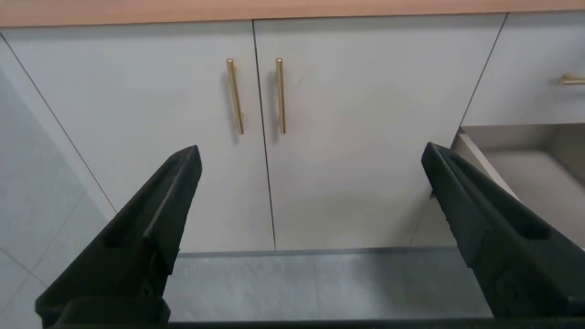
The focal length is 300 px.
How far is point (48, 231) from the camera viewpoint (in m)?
0.548

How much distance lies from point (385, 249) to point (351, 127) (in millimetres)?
554

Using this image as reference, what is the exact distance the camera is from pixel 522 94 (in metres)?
0.561

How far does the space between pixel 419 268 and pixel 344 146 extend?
0.557 meters

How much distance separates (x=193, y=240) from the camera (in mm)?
818

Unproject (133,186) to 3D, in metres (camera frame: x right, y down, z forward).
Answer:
(-0.354, 0.041, 0.665)

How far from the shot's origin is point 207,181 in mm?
672

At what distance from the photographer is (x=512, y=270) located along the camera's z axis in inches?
2.94

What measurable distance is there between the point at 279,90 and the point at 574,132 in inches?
29.03

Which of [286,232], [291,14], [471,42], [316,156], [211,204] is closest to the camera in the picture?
[291,14]

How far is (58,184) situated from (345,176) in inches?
23.32

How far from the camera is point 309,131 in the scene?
597mm

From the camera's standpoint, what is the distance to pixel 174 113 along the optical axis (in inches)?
21.65

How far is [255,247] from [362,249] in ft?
1.160

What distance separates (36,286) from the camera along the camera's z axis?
1.687 feet

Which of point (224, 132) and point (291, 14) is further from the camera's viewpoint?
point (224, 132)

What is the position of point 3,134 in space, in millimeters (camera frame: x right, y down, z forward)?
(-459, -54, 468)

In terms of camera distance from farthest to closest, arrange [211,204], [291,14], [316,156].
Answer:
[211,204] > [316,156] > [291,14]

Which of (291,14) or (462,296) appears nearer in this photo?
(291,14)

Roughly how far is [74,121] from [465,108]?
0.745 meters

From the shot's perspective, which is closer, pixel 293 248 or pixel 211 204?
pixel 211 204

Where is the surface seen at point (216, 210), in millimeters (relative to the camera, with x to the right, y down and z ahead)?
(-186, 104, 740)

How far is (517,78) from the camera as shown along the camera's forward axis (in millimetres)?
537
